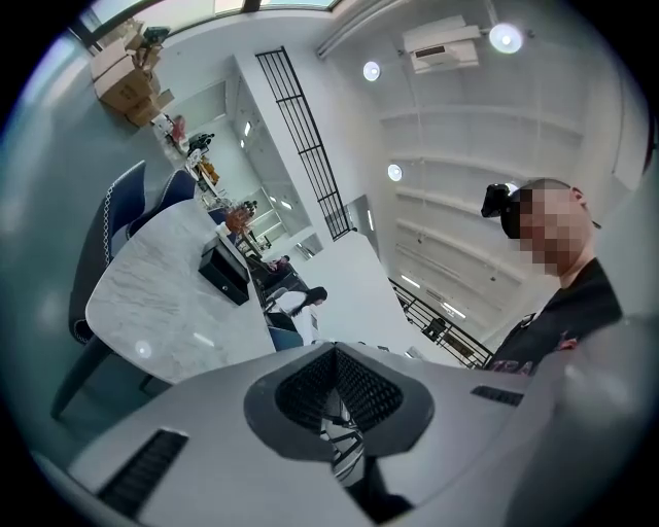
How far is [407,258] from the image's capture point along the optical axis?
6.817 metres

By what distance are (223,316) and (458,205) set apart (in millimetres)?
5622

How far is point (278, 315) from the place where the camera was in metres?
1.673

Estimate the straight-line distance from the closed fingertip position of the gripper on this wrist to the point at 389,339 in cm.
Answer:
317.3

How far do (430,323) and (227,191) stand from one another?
801.7 cm

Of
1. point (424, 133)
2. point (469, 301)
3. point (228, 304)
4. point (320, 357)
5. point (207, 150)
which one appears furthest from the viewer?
point (469, 301)

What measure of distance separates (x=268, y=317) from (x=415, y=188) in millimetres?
5663

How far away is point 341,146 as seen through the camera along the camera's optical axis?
12.635ft

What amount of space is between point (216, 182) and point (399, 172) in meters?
6.036

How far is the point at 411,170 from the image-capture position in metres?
4.321

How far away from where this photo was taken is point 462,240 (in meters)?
4.252

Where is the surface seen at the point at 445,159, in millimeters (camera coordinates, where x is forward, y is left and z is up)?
(3238, -3120, 2909)

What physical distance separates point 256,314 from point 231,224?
0.618 m

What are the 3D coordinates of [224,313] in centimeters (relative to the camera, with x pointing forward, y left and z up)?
(45.6, 36.4, -16.8)

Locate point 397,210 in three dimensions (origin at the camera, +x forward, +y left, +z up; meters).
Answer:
(5.899, -2.692, 2.203)

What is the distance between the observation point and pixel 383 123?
383.4 centimetres

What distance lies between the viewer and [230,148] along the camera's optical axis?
4028mm

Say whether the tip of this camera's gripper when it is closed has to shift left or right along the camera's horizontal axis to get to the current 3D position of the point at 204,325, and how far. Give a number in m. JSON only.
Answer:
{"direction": "left", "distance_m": 0.340}

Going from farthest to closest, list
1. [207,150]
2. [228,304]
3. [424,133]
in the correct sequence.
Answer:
[207,150] → [424,133] → [228,304]

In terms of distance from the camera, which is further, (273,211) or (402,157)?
(273,211)

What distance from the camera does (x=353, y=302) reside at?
11.232 ft

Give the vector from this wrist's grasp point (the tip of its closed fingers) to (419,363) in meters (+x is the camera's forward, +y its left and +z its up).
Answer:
(-0.039, -0.040, -0.002)

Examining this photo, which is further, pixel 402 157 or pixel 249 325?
pixel 402 157

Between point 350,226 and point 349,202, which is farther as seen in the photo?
point 350,226

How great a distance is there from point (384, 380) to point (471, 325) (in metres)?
7.570

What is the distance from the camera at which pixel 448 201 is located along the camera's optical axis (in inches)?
154.94

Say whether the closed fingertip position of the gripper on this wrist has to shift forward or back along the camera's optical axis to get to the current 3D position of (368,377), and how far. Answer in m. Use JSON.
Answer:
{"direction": "back", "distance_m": 0.040}
